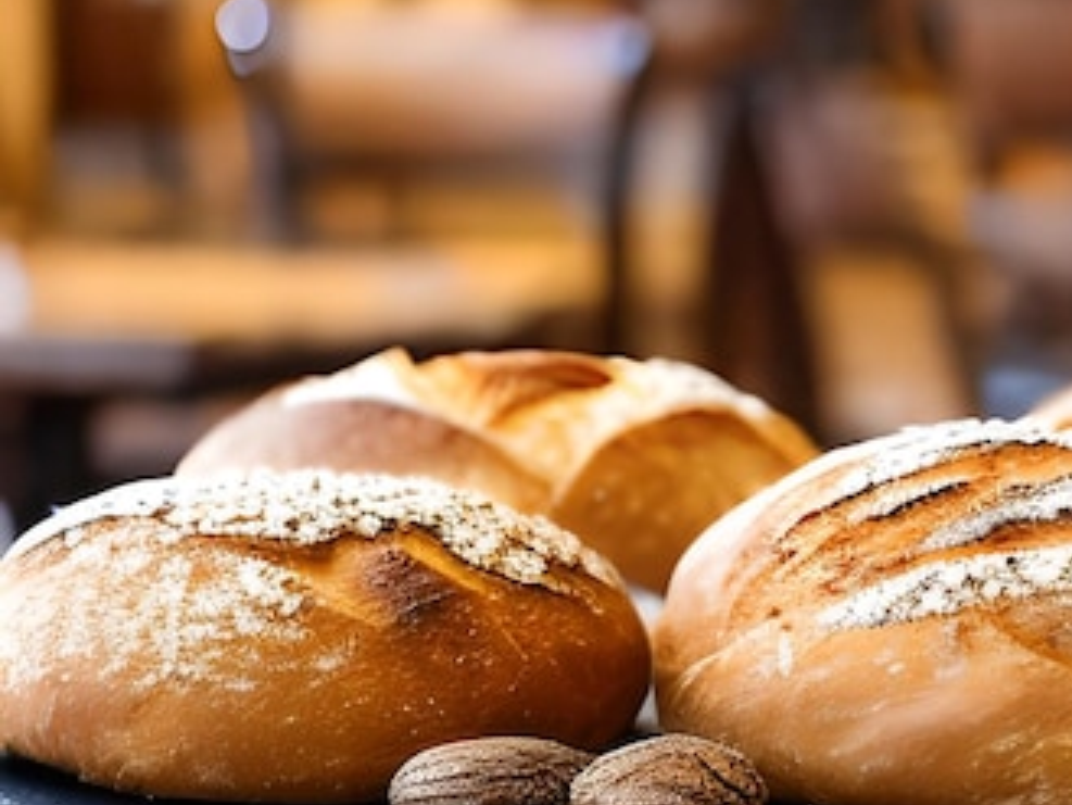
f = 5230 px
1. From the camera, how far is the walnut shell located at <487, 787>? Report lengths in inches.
40.8
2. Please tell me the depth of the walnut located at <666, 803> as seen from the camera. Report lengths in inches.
40.2
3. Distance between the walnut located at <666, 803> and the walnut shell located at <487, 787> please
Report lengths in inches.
1.6
